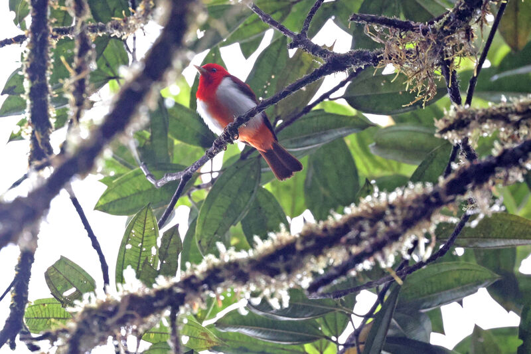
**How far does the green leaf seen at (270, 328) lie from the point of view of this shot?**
Approximately 78.5 cm

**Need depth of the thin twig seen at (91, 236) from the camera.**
Approximately 71.1 cm

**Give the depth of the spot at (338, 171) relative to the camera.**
Approximately 87.2 cm

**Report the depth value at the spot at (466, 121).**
Approximately 56.7 cm

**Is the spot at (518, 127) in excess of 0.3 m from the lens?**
Yes

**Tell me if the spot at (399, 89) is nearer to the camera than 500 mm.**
No

